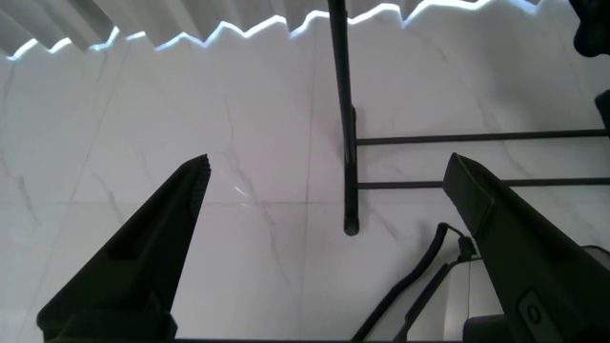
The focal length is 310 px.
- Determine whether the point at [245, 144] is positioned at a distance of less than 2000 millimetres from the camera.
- Yes
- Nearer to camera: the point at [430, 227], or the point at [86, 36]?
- The point at [430, 227]
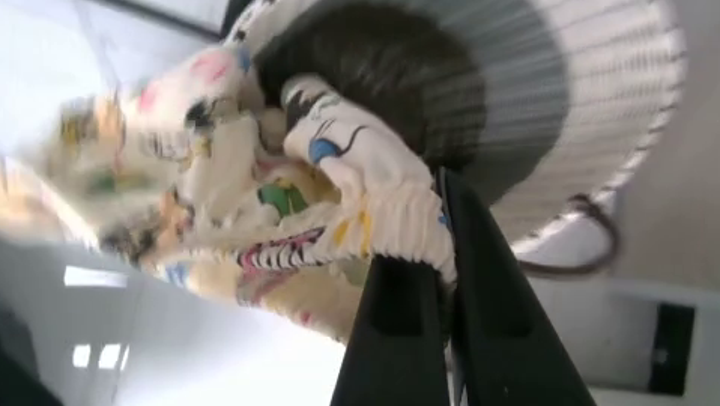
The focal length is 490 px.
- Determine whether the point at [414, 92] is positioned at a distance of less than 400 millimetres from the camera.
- No
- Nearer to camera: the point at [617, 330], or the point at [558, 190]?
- The point at [558, 190]
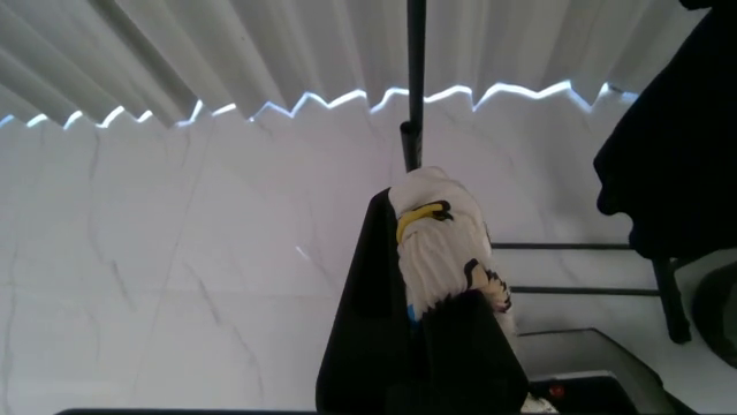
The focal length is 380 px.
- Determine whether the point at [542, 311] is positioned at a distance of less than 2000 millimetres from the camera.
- Yes
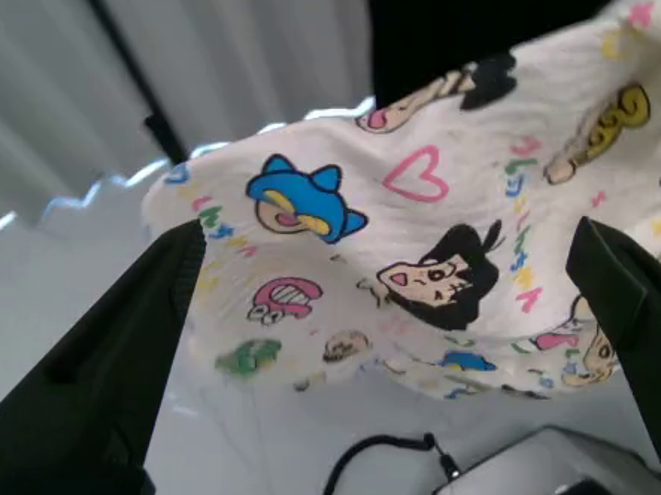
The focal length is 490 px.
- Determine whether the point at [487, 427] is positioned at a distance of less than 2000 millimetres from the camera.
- Yes
